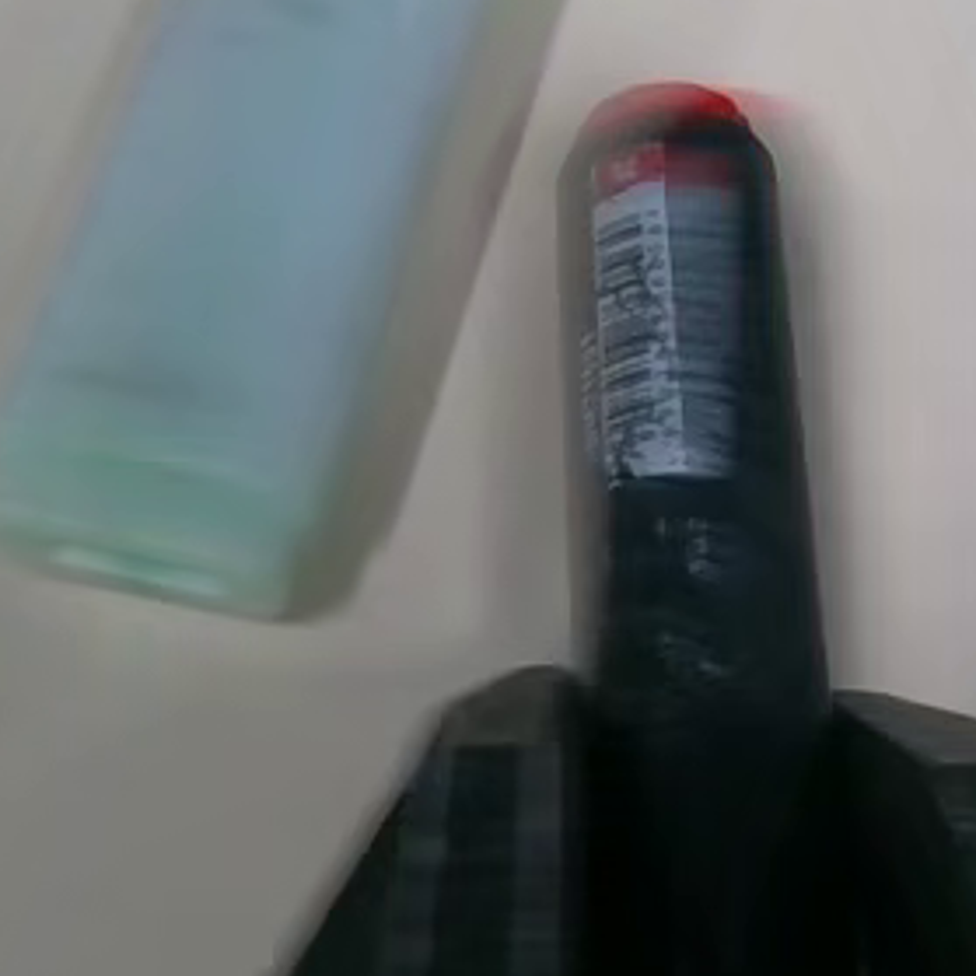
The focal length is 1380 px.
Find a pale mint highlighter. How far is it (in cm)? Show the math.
Position in the image: (183, 397)
Opposite edges: (135, 96), (422, 188)
Span in pixels = √((422 − 135)² + (188 − 96)²) = 301 px
Real span ≈ 2.5 cm
Depth = focal length × real span / span in pixels = 1380 × 2.5 / 301 = 11.5 cm
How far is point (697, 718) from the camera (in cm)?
8.9
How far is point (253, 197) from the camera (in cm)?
11.3
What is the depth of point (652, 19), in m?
0.14
